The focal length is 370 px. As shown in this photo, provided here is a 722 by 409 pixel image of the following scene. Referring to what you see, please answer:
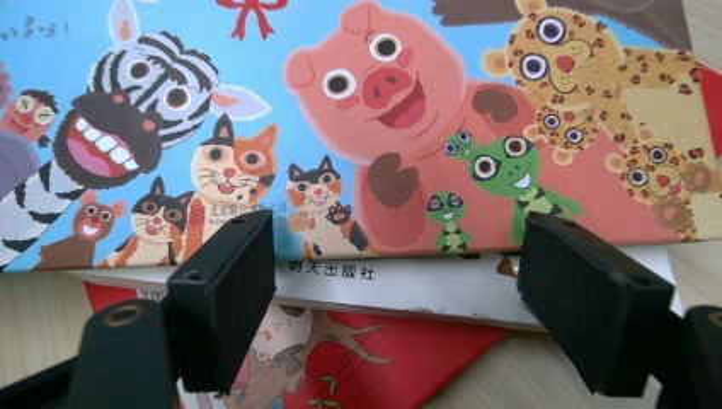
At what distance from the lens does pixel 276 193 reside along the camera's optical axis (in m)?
0.095

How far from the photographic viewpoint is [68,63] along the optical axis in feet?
0.333

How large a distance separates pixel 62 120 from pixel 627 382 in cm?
14.1

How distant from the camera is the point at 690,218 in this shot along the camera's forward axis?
9.2 cm

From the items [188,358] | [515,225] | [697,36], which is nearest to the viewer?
[188,358]

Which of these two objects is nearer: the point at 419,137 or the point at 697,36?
the point at 419,137

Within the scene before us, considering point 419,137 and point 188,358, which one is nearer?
point 188,358

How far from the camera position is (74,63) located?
0.101m

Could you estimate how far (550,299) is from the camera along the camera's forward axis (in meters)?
0.078

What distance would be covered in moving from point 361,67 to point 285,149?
3.0 cm

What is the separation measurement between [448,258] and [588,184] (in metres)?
0.040

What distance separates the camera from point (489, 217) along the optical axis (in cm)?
9.3

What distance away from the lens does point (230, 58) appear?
3.97 inches

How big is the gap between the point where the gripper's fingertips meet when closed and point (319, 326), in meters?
0.038

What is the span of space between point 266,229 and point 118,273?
4.7 cm

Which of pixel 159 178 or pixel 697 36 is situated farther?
pixel 697 36

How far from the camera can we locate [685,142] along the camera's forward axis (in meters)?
0.095

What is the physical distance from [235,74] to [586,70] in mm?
95

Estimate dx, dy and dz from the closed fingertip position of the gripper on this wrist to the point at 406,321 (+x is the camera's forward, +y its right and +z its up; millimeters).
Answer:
(1, 5, -29)

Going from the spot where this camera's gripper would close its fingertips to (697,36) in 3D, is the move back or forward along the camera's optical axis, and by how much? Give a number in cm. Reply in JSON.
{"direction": "forward", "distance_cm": 6.5}

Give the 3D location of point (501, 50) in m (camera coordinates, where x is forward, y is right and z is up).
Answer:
(0.100, 0.038, 0.042)

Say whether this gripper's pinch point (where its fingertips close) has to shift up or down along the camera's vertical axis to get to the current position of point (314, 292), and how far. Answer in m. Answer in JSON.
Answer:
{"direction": "down", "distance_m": 0.018}

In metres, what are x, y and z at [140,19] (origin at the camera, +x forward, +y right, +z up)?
(0.103, -0.062, 0.052)

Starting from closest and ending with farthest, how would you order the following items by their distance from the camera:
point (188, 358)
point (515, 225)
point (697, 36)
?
point (188, 358)
point (515, 225)
point (697, 36)

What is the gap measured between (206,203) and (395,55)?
6.4cm

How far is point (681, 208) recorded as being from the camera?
9.2 cm

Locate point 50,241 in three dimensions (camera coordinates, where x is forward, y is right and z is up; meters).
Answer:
(0.095, -0.080, -0.010)
